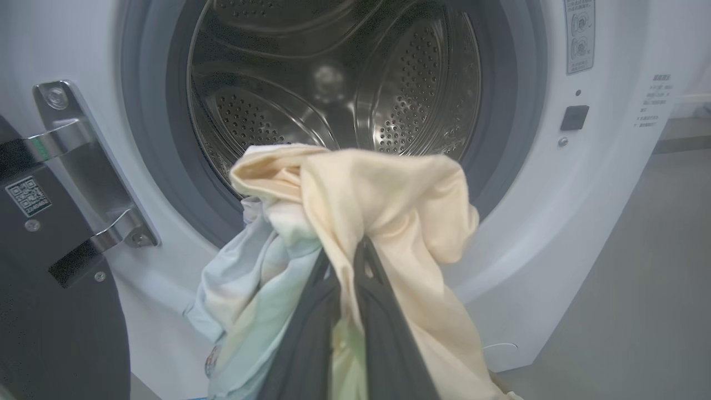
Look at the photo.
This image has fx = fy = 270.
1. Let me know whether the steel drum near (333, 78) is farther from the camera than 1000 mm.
No.
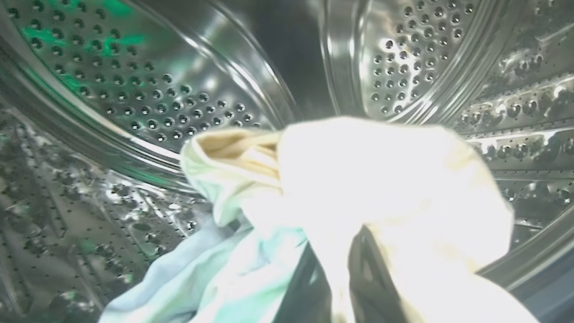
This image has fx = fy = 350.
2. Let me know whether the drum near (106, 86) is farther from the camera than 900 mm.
No.
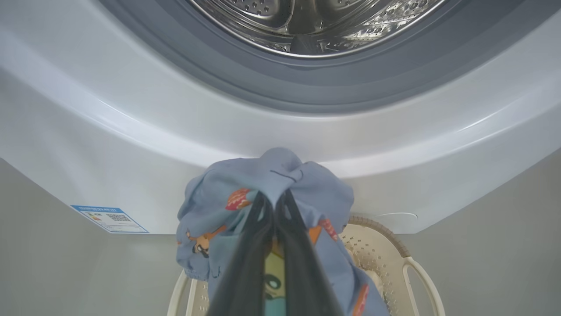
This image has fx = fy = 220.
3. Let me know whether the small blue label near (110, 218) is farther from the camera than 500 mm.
No.
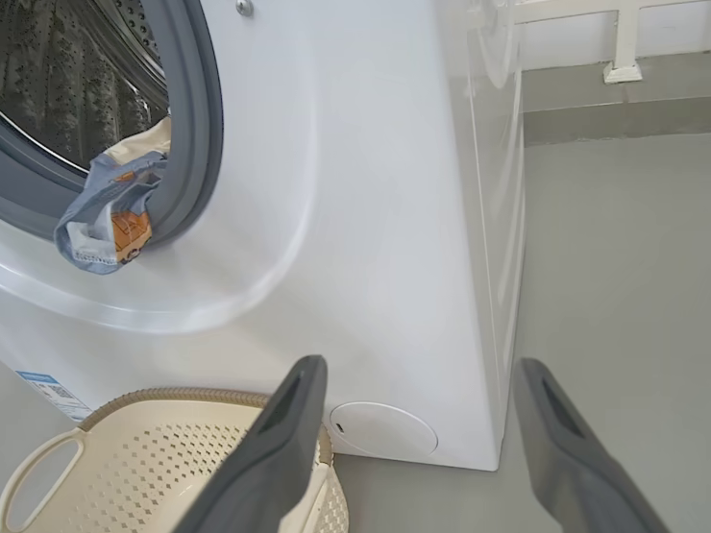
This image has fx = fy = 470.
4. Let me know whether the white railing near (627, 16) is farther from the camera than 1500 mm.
No.
